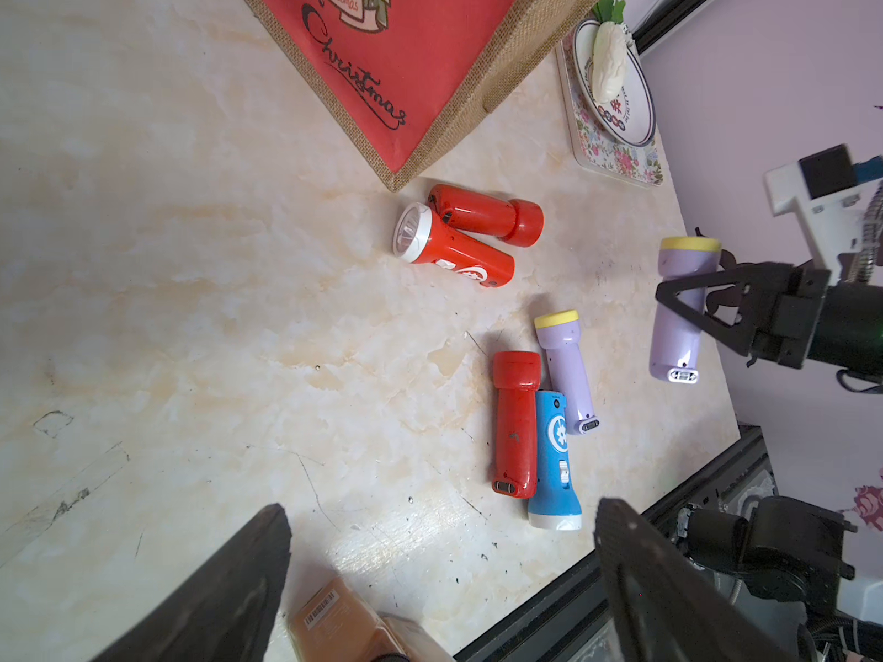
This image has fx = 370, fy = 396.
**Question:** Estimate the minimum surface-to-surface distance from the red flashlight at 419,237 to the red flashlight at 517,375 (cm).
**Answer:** 6.1

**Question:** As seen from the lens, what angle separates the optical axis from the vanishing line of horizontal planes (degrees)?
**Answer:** 56

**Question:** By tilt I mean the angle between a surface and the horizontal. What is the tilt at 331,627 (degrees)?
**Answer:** 90

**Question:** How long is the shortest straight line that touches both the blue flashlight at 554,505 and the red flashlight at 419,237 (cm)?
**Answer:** 10.5

